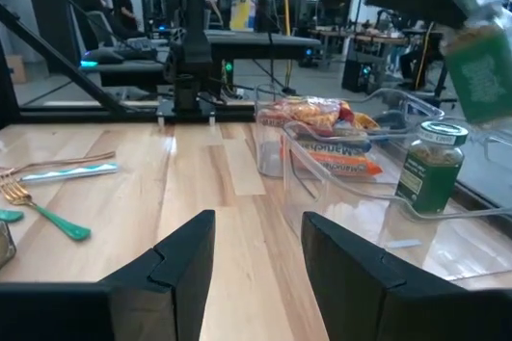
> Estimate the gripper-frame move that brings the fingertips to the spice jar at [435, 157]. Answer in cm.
Right 19.0 cm, down 4.3 cm, forward 19.9 cm.
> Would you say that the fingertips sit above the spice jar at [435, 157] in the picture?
Nope.
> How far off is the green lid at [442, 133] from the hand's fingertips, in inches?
11.0 in.
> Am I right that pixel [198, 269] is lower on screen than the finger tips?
Yep.
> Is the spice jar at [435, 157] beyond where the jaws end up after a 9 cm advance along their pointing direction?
Yep.
